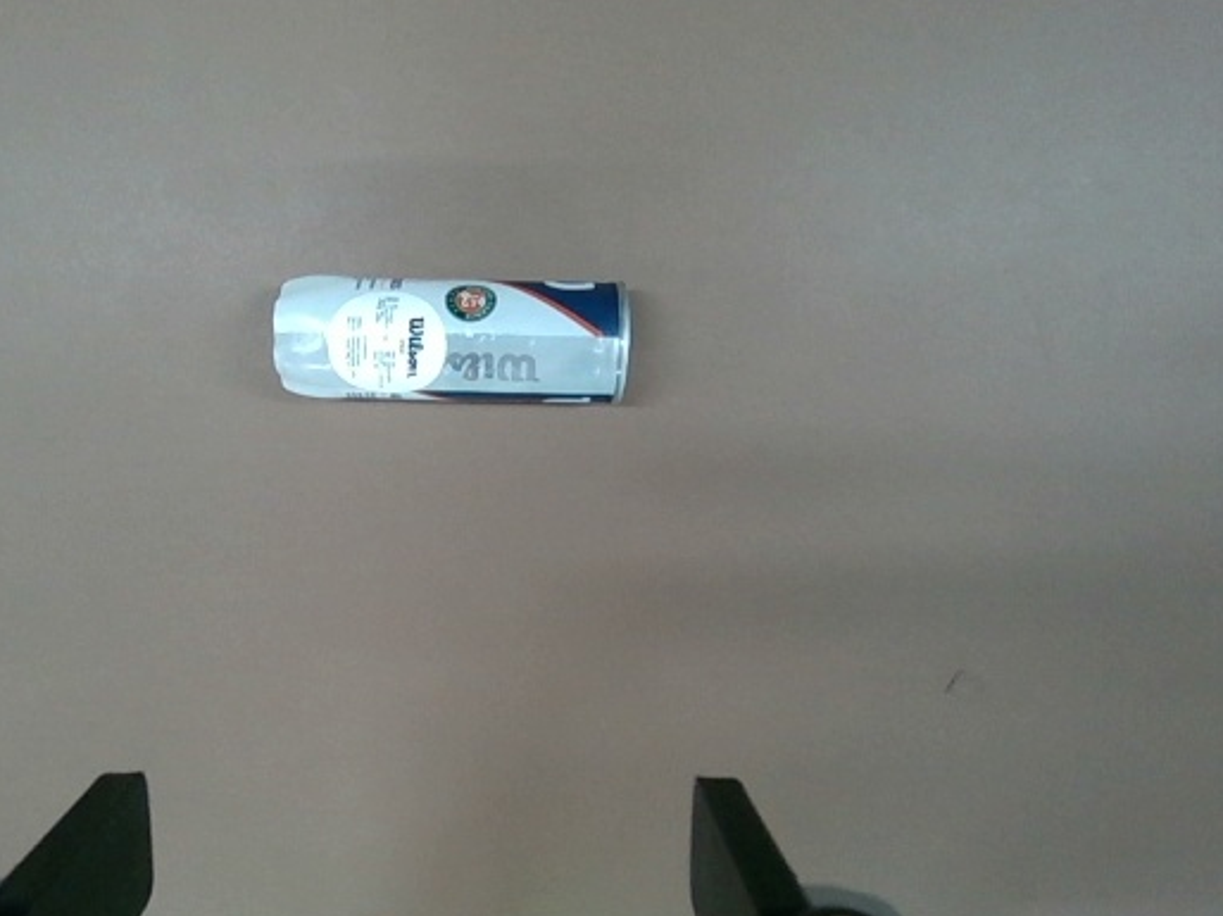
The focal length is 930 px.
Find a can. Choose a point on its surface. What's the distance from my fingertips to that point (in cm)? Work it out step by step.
Where the fingertips would meet: pixel (420, 832), depth: about 16.4 cm
Can: pixel (410, 341), depth: about 54.2 cm
Forward = object depth - fingertip depth = 54.2 - 16.4 = 37.8 cm
Right of the fingertips: about -3.0 cm
Down from the fingertips: about -14.6 cm
Total distance = sqrt(forward^2 + right^2 + down^2) = sqrt(37.8^2 + (-3.0)^2 + (-14.6)^2) = 40.6 cm
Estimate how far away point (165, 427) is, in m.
0.628
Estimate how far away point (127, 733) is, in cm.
66.6
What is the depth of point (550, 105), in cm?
59.0
